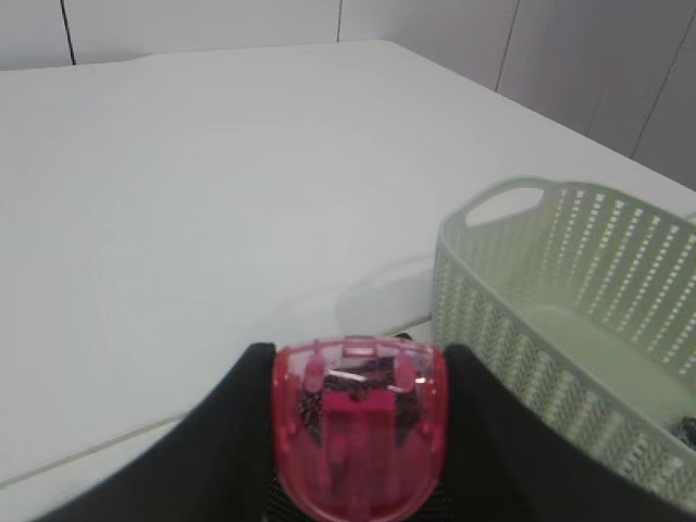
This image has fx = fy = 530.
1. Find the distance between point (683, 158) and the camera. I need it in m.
1.529m.
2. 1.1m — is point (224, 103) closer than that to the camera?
Yes.
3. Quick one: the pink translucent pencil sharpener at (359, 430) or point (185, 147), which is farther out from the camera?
Point (185, 147).
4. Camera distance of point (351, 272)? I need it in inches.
15.6in.
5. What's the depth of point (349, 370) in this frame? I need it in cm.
11.0cm.
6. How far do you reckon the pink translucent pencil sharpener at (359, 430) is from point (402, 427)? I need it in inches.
0.3in.
